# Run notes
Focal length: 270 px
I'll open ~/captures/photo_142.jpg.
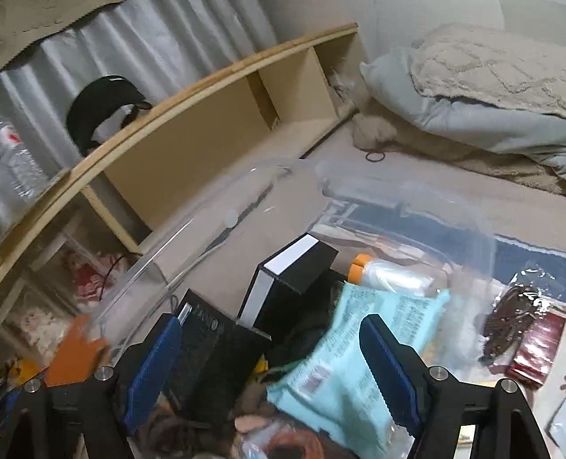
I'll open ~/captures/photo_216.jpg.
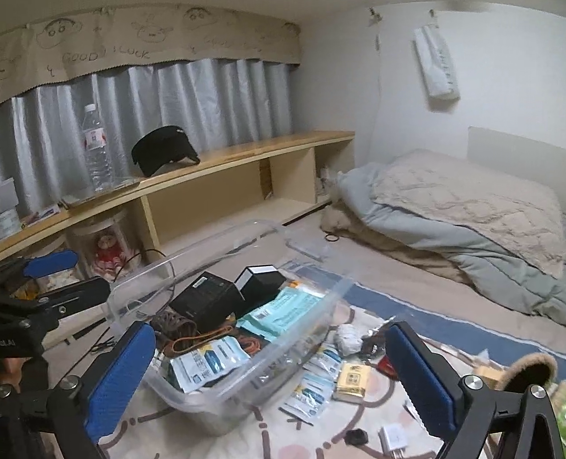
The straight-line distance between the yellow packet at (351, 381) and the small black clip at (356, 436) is 110 mm.
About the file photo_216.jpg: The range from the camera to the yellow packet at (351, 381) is 420 mm.
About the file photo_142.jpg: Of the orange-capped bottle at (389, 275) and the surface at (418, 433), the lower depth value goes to the surface at (418, 433).
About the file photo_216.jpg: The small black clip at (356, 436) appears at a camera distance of 321 mm.
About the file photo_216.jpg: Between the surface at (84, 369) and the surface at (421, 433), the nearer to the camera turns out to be the surface at (421, 433).
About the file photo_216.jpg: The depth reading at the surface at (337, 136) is 1240 mm.
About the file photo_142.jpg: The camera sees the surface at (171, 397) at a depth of 187 mm.
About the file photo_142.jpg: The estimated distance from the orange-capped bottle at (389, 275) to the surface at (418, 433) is 222 mm.
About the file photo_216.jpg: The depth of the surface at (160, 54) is 823 mm.
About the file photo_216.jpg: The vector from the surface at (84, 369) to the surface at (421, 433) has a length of 693 mm.
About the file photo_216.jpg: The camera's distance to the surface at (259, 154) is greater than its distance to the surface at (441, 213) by 182 mm.
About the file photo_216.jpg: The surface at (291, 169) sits 1240 mm from the camera.
